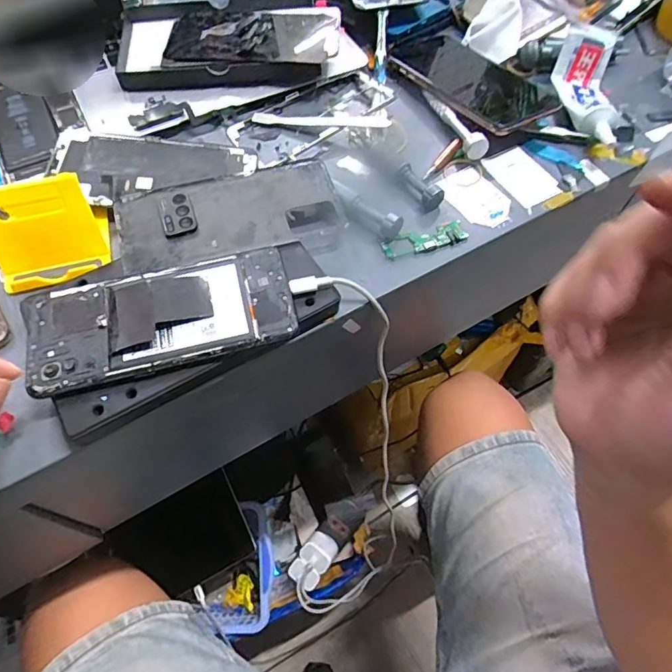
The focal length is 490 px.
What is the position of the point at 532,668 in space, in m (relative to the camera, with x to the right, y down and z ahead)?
(0.159, 0.270, 0.394)

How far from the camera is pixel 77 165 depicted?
1.218 feet

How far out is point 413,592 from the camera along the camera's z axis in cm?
87.2

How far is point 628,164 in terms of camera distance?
40.5cm

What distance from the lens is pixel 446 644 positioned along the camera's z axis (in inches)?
17.94

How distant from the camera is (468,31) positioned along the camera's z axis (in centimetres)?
47.5

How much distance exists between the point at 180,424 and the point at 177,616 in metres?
0.272

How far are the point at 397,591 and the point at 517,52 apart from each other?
840 millimetres

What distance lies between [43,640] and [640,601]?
0.466m

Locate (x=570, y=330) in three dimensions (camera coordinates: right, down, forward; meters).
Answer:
(0.101, -0.002, 0.209)

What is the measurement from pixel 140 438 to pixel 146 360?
43.1 centimetres

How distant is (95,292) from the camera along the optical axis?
0.307m

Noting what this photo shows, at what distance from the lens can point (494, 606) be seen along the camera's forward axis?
425 millimetres

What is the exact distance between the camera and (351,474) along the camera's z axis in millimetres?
813

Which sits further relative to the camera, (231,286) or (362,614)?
(362,614)

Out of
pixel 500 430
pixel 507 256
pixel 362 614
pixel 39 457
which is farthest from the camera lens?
pixel 362 614

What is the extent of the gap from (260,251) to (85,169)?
16.2 centimetres

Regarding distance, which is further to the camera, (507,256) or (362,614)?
(362,614)

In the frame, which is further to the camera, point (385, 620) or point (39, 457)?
point (385, 620)

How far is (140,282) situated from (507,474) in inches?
14.26

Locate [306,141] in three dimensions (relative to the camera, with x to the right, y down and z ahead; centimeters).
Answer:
(-2.5, -16.5, 41.3)

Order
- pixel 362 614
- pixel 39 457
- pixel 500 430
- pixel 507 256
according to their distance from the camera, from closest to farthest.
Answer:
pixel 39 457 → pixel 500 430 → pixel 507 256 → pixel 362 614

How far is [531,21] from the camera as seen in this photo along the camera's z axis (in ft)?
1.603
